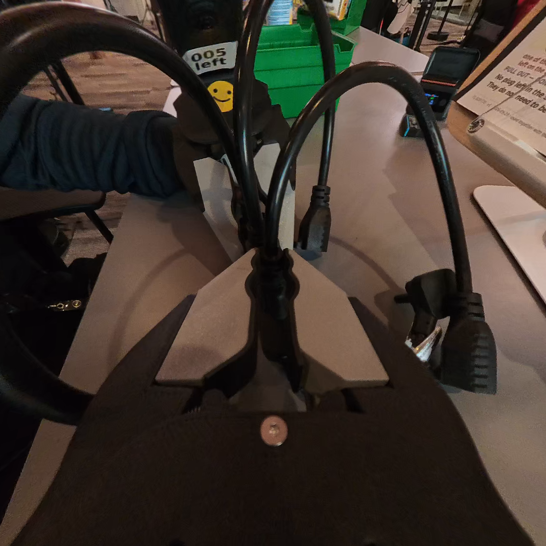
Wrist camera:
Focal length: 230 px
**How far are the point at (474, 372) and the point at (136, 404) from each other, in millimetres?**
approx 172 millimetres

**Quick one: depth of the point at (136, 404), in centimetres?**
Looks like 5.8 centimetres.

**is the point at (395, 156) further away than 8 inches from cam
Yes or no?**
yes

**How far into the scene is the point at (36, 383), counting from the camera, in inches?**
Roughly 2.4 inches.

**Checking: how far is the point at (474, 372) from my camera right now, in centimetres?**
13.4 centimetres, roughly.

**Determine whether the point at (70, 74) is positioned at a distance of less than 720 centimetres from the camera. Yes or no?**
yes

